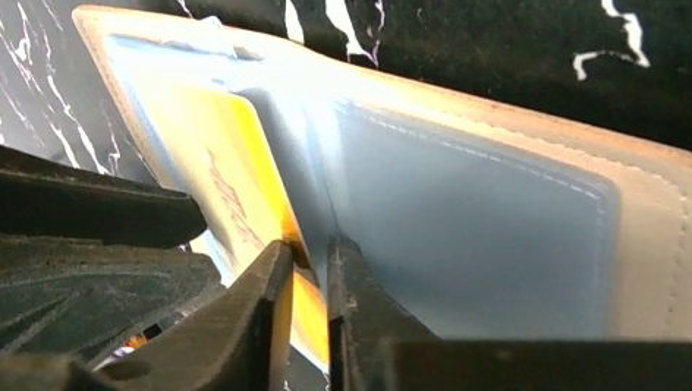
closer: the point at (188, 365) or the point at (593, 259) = The point at (188, 365).
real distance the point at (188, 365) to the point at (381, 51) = 6 centimeters.
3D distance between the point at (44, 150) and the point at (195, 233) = 18 centimeters.
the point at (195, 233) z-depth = 19 centimeters.
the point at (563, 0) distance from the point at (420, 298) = 8 centimeters.
